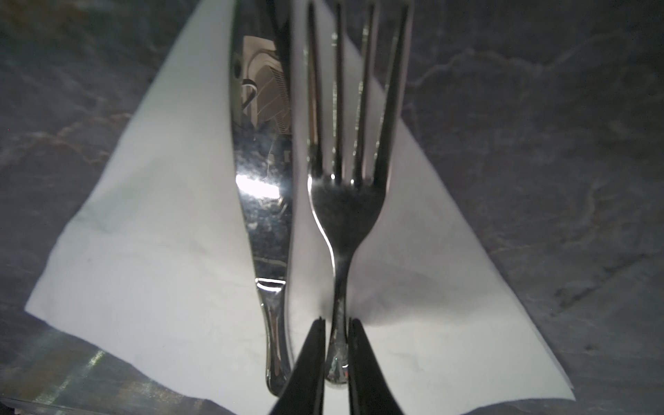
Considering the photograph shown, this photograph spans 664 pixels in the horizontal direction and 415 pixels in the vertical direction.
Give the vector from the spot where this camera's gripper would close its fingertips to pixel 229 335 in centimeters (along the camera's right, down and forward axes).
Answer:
(-5.2, 1.4, 2.3)

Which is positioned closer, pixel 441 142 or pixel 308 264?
pixel 441 142

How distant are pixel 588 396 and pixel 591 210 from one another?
0.12 meters

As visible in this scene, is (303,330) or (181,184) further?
(303,330)

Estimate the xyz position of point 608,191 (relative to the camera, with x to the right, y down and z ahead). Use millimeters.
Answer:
(76, -2, 65)

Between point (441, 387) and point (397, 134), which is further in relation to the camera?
point (441, 387)

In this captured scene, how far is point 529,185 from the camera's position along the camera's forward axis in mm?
66

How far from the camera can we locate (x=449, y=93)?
56 mm

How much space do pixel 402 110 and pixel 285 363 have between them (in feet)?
0.42

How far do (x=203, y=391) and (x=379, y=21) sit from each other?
0.22 metres

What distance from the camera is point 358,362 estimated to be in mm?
70

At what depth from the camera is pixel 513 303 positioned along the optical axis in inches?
3.52

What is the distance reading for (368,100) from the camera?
5.7cm

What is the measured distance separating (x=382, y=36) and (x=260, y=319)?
111 millimetres

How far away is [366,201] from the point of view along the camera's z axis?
0.07m

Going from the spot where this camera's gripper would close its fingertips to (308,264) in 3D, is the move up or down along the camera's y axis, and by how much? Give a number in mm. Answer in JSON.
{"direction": "up", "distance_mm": 29}

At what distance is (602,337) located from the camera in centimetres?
9.7

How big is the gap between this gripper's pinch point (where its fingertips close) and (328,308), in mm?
9

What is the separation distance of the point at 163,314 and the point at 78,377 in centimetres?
14.1

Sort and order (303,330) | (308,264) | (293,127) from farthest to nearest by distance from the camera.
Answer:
1. (303,330)
2. (308,264)
3. (293,127)

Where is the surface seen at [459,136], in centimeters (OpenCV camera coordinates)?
(3.2, -1.5, 6.0)

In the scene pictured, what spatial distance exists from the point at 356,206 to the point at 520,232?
0.05m

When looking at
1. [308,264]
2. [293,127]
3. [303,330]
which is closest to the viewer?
[293,127]

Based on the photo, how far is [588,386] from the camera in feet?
0.39

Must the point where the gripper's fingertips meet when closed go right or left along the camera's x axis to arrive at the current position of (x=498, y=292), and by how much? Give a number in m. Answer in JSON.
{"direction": "right", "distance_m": 0.062}

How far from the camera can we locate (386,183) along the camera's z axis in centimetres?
6.6

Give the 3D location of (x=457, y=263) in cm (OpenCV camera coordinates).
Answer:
(4.2, 2.0, 8.1)
